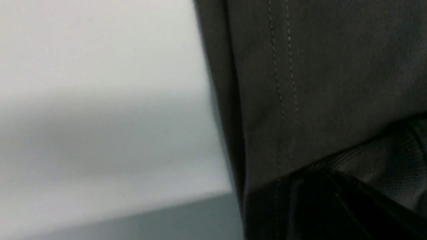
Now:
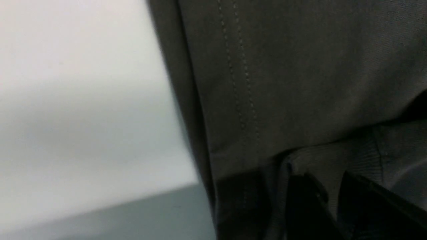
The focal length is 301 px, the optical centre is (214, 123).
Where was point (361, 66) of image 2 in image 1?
[416, 40]
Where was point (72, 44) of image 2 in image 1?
out of view
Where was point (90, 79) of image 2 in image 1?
[113, 38]
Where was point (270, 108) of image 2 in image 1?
[312, 82]
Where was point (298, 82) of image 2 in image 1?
[345, 55]
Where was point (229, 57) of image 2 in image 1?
[268, 21]
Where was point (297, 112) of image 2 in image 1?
[342, 89]
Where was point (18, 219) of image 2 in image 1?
[24, 196]
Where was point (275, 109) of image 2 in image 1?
[317, 84]
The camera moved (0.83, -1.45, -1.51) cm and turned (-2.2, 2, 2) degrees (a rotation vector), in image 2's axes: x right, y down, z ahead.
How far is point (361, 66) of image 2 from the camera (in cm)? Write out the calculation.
In image 1: (416, 40)
Lens distortion: small
Without the rotation = (416, 40) rotated by (2.2, -2, -2) degrees = (400, 23)
Shift in y = 23 - 66 = -43 px
Pixels from centre = 23 - 123 = -100 px
Depth = (focal length · move down - pixels from centre · move ahead) / shift = (301 · (-1.45) - (-100) · (-1.51)) / (-43) = (-436.45 - 151) / (-43) = -587.45 / (-43) = 13.7 cm
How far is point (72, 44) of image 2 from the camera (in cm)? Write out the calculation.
In image 1: out of view, so can't triangulate
Estimated depth ≈ 10.9 cm
